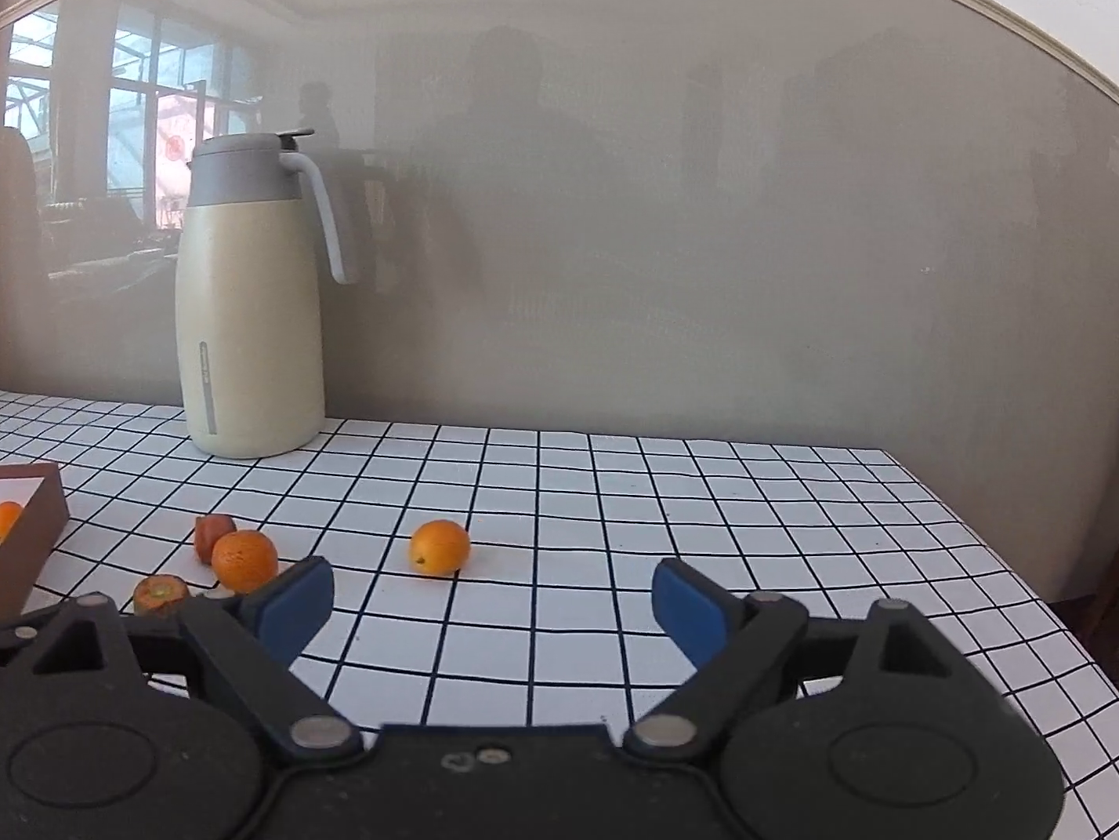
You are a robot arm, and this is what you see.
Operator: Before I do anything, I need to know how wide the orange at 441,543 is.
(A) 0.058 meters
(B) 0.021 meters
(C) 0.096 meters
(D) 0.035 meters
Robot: (D)
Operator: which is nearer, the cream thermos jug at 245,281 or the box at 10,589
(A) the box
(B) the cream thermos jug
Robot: (A)
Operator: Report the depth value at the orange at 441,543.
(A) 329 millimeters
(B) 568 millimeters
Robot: (A)
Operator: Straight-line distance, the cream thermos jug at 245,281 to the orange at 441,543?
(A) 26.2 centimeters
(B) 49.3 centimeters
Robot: (A)
